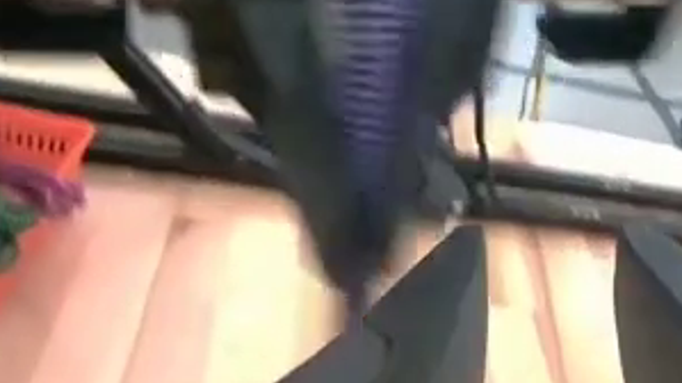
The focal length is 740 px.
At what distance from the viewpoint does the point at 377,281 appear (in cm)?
12.5

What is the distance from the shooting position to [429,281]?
0.083m

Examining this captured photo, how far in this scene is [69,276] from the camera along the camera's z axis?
51.8 centimetres

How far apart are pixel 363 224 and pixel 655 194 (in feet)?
2.109

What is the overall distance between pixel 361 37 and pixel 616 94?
3.039m

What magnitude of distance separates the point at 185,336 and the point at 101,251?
9.2cm

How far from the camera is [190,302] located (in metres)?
0.518

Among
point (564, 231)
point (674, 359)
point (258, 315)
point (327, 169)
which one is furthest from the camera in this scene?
point (564, 231)

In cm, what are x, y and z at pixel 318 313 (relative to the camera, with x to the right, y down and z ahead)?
(-1.2, 8.3, 52.8)

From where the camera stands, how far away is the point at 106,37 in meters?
0.203

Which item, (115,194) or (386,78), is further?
(115,194)

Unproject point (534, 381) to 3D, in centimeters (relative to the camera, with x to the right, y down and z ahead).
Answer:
(13.6, 13.3, 51.0)

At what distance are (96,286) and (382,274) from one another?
16.70 inches

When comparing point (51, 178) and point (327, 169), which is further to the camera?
point (51, 178)

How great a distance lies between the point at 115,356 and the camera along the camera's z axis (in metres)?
0.476

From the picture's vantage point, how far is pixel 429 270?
0.086 meters

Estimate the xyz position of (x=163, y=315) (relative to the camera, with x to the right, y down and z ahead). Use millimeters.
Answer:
(-108, 77, 506)

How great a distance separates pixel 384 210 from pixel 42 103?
55.8cm

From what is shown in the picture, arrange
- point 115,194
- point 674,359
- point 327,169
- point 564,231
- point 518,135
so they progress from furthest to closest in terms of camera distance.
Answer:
1. point 518,135
2. point 564,231
3. point 115,194
4. point 327,169
5. point 674,359

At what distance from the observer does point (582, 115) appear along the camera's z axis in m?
2.719

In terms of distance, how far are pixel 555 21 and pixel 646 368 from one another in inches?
5.40

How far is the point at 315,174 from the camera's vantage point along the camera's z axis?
133 millimetres

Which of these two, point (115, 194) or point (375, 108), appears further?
point (115, 194)
